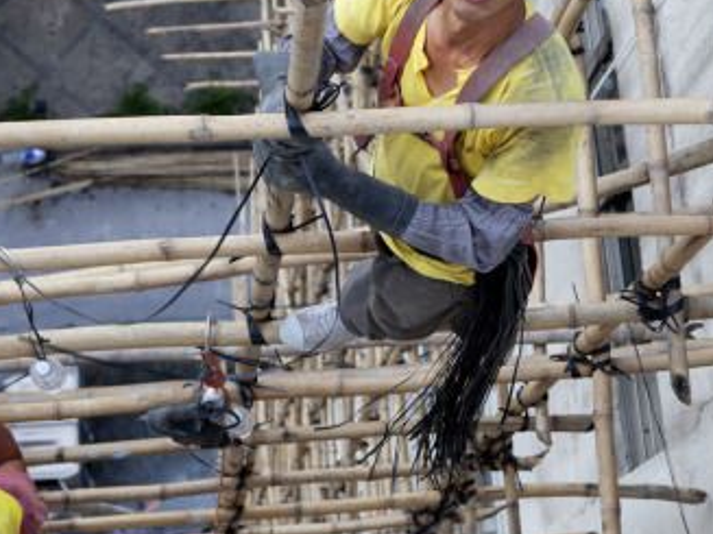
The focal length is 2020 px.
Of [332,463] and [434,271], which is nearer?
[434,271]

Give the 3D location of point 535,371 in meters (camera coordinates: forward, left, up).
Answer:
(5.79, -0.51, -0.30)

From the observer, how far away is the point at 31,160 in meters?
16.5

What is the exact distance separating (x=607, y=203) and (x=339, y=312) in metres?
4.45

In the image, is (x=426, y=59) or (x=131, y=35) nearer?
(x=426, y=59)

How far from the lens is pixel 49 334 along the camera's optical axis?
208 inches

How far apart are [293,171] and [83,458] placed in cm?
273

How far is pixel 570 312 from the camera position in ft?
17.1

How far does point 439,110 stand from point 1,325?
498 inches

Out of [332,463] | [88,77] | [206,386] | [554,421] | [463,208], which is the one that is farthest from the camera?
[88,77]

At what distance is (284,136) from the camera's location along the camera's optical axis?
154 inches

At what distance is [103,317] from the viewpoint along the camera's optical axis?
15.9m

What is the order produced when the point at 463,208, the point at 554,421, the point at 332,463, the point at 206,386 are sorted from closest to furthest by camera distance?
the point at 463,208, the point at 206,386, the point at 554,421, the point at 332,463

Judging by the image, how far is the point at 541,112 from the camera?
3921mm

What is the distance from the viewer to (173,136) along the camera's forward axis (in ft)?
12.9

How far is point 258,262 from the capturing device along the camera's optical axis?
16.2 feet

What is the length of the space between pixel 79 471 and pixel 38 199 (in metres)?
2.39

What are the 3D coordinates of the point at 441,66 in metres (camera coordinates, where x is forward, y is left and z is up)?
(4.43, -0.19, 0.44)

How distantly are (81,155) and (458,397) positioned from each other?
481 inches

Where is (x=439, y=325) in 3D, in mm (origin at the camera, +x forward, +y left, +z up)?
(4883, -200, -142)

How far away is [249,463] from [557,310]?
196 centimetres

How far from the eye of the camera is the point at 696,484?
7.19 metres
